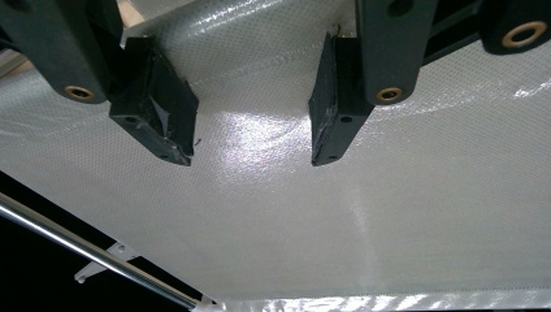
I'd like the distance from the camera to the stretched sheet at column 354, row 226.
9.8 inches
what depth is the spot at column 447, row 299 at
15.0 inches
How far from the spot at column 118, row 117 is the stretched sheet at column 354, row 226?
8.6 inches
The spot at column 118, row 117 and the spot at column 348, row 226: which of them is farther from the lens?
The spot at column 348, row 226
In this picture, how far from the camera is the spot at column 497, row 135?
6.2 inches
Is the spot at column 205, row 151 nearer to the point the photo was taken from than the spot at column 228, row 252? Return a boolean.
True
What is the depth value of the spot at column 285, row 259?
12.1 inches
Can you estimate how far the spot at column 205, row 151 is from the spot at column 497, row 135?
6.8 inches
